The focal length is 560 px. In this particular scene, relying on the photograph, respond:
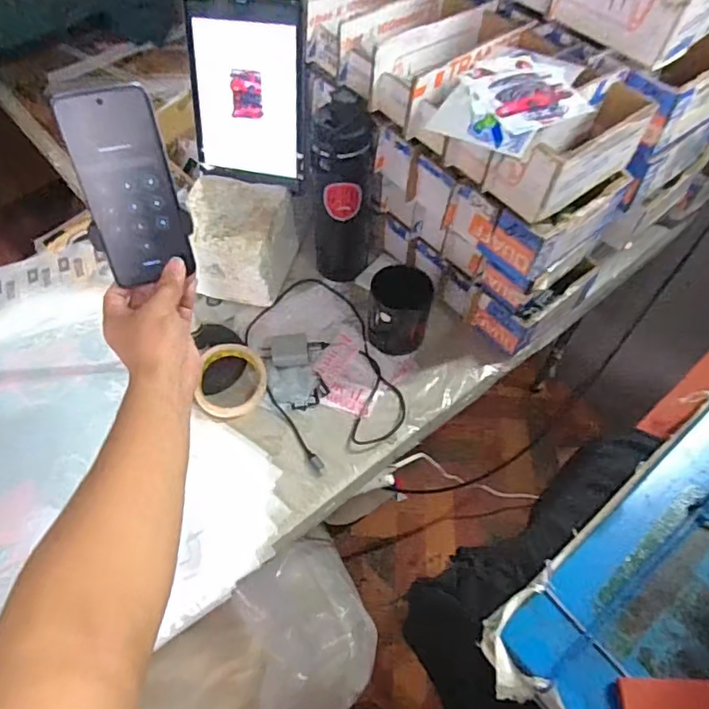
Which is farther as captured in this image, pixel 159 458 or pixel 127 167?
pixel 127 167

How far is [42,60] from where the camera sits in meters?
1.438

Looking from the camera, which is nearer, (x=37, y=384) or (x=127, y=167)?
(x=127, y=167)

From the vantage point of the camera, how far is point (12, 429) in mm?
714

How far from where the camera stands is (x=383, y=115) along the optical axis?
25.92 inches

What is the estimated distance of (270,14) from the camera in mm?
696

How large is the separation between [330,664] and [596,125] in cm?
86.3

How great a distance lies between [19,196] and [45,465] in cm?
123.6

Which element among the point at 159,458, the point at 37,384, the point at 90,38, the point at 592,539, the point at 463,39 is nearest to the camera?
the point at 159,458

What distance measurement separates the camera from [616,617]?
16.85 inches

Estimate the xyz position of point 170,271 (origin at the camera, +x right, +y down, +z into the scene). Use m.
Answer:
(-0.170, -0.076, 0.520)

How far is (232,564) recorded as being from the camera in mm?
619

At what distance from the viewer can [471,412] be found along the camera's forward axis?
1.543 meters

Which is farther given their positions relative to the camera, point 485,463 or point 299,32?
point 485,463

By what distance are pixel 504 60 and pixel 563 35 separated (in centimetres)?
10.1

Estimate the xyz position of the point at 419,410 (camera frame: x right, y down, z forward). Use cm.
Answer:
(8.6, 7.4, 73.9)

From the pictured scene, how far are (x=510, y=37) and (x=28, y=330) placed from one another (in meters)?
0.737

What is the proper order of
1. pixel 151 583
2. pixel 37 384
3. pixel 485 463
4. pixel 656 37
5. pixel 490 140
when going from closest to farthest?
pixel 151 583
pixel 490 140
pixel 656 37
pixel 37 384
pixel 485 463

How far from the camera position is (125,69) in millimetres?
1296

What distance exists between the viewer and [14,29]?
1351 mm

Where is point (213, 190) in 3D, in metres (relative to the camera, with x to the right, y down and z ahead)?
(-0.201, -0.234, 0.804)

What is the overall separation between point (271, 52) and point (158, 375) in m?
0.482

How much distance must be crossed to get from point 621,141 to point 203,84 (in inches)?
20.89
